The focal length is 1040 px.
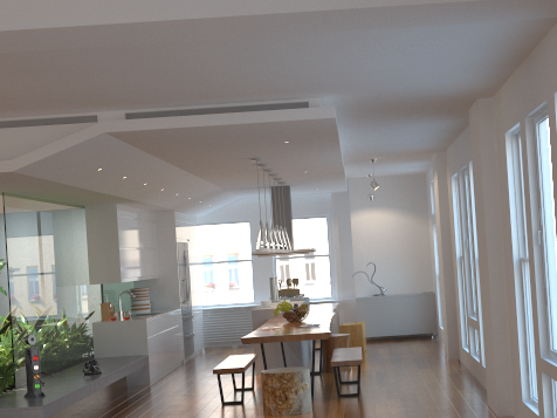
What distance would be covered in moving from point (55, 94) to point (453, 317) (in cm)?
740

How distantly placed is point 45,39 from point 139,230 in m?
9.18

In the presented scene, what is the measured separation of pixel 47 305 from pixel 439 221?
204 inches

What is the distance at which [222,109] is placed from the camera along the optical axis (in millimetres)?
8343

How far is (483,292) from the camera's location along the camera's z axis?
9.12 m

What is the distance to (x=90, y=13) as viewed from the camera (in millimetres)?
5059

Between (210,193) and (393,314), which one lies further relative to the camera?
(393,314)

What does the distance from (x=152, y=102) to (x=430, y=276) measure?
1008 cm

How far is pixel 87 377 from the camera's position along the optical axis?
1074 cm

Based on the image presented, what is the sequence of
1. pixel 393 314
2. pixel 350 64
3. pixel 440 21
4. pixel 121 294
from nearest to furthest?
1. pixel 440 21
2. pixel 350 64
3. pixel 121 294
4. pixel 393 314

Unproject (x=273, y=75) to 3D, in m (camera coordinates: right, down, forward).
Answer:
(-0.03, -0.91, 7.13)

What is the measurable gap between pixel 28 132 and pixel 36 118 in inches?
5.1

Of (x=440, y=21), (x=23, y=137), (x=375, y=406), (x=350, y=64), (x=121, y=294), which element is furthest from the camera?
(x=121, y=294)

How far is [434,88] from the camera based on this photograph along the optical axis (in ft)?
26.5

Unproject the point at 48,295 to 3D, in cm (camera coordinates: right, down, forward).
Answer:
(-247, 94, 1141)

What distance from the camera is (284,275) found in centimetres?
1812

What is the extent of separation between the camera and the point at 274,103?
828 cm

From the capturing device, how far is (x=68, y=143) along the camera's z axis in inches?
325

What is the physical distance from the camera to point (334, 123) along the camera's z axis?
8.45m

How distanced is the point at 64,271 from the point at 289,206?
14.0ft

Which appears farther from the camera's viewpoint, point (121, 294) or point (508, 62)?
point (121, 294)

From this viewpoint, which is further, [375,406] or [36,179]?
[375,406]

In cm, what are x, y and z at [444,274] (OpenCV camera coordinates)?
(216, 85, 1340)
